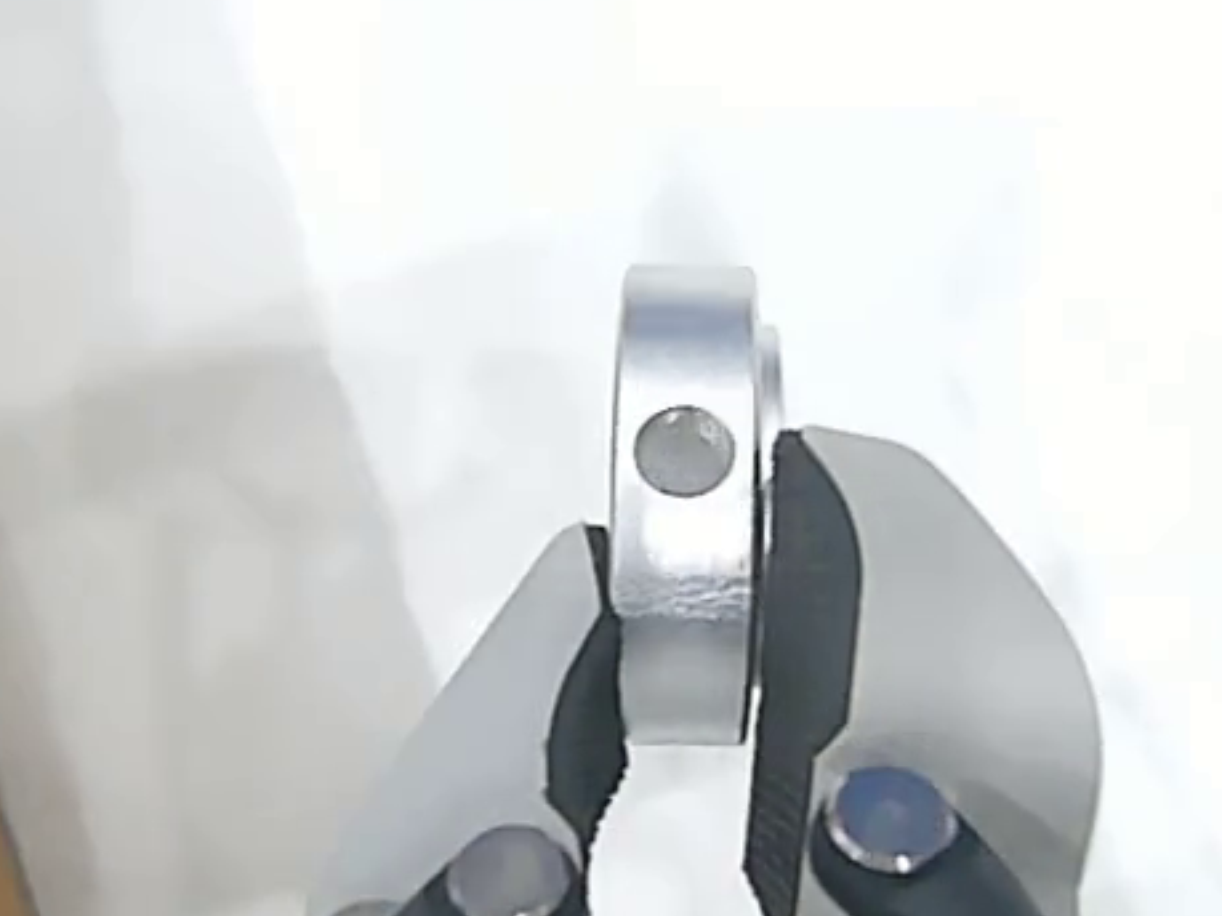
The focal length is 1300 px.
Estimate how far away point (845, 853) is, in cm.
8.3
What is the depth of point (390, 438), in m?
0.264
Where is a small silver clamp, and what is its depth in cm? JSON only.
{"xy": [698, 406], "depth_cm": 11.0}
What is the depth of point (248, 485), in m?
0.270
